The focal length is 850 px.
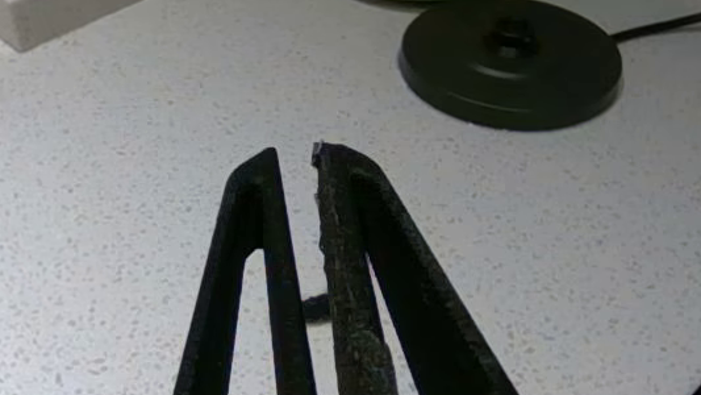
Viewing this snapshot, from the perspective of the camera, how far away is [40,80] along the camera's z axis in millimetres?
559

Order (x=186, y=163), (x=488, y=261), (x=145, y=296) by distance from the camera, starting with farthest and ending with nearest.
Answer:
1. (x=186, y=163)
2. (x=488, y=261)
3. (x=145, y=296)

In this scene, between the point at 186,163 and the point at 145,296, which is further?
the point at 186,163

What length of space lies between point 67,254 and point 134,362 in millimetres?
83

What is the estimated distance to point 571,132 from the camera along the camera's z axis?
0.54 m

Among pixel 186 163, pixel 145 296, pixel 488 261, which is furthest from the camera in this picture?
pixel 186 163

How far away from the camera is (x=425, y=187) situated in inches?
19.75

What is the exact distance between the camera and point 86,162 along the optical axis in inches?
19.70

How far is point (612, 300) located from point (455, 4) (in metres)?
0.26

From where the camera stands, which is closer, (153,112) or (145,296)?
(145,296)

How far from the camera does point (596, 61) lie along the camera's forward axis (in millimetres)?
573

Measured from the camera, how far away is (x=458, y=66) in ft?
1.86

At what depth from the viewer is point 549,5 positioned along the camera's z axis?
61.7 centimetres

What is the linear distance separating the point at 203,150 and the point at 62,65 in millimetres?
140

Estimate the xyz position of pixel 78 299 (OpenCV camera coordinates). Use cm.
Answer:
(-14.1, 5.3, 42.5)

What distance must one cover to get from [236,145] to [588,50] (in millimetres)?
242

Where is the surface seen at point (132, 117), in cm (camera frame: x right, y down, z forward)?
(-14.1, -5.1, 53.6)

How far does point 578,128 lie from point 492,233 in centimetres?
11.4

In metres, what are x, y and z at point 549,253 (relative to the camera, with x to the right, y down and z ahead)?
(0.104, 0.031, 0.469)

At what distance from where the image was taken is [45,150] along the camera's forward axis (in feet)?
1.66

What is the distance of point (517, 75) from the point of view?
558 millimetres

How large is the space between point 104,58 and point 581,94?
31.8 cm
